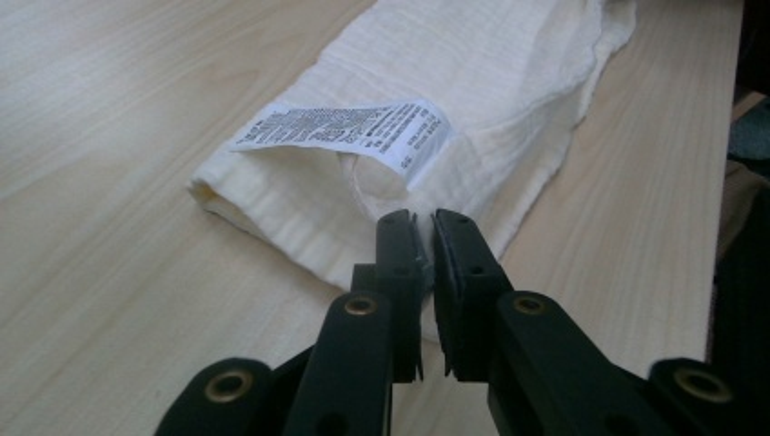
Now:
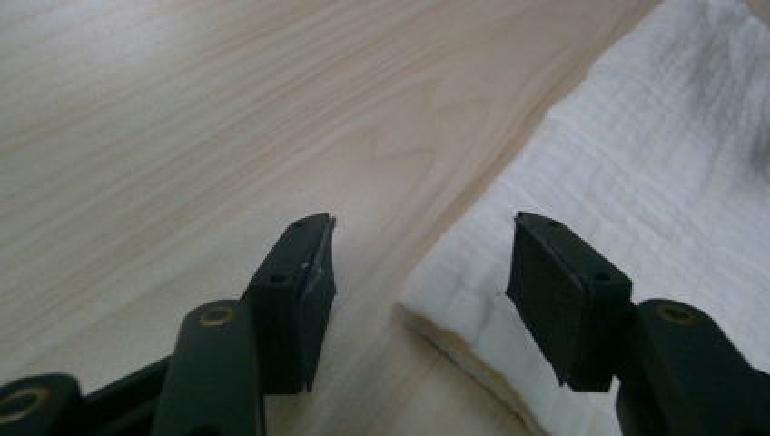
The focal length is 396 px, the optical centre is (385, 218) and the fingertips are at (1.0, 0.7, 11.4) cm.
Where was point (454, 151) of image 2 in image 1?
[274, 69]
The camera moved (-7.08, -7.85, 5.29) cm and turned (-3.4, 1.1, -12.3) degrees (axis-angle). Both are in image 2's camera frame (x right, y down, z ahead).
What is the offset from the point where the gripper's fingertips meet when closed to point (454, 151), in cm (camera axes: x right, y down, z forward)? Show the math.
Match in image 1: (274, 69)
Lens distortion: small
Without the rotation = (274, 69) rotated by (3.4, -1.1, 12.3) degrees = (301, 19)
Shift in x = 301 − 454 = -153 px
Pixels from centre = 301 − 385 = -84 px
Depth = (focal length × move right − pixels from centre × move ahead) ÷ shift = (396 × (-7.08) − (-84) × 5.29) ÷ (-153) = (-2803.68 − (-444.36)) ÷ (-153) = -2359.32 ÷ (-153) = 15.4 cm
Right of the camera = (x − centre x) × depth ÷ focal length = (454 − 385) × 15.4 ÷ 396 = 2.7 cm
Down from the camera = (y − centre y) × depth ÷ focal length = (151 − 218) × 15.4 ÷ 396 = -2.6 cm
Offset = (right, down, depth) − fingertips = (2.7, -2.6, 15.4) − (1.0, 0.7, 11.4) = (1.7, -3.3, 4.0) cm
Between the fingers? no
